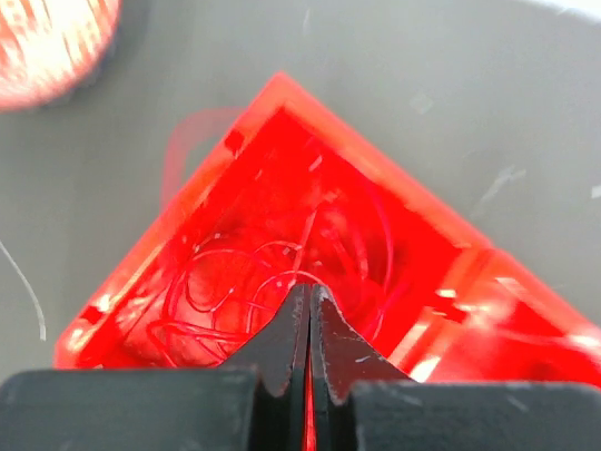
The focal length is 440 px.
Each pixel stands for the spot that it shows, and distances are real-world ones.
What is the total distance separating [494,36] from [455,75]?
4.0 centimetres

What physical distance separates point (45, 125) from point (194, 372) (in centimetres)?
26.7

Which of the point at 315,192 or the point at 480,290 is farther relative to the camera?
the point at 315,192

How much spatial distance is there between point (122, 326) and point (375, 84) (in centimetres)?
20.8

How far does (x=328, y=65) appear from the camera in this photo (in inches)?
10.81

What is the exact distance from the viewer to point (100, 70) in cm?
25.8

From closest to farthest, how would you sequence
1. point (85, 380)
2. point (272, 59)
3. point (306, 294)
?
point (85, 380) → point (306, 294) → point (272, 59)

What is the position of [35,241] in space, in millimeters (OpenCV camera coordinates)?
(-150, 9, 246)

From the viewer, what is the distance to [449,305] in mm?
190

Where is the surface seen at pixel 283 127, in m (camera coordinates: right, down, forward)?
(-0.007, -0.043, 0.192)

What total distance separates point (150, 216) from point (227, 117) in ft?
0.244

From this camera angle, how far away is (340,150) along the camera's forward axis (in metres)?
0.188

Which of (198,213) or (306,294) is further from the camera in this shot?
(198,213)

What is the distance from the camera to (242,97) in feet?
0.874

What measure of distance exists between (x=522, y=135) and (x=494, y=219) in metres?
0.061

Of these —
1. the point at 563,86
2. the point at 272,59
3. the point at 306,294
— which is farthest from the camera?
the point at 563,86

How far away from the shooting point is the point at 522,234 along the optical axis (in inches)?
11.07

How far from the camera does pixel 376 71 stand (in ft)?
0.912

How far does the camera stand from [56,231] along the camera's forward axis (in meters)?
0.248

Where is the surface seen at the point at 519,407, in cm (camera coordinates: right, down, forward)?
(1.6, 1.3, 3.1)

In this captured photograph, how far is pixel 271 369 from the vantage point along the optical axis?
3.08 inches

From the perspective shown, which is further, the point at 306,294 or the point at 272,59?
the point at 272,59

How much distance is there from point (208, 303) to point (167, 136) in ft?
0.332
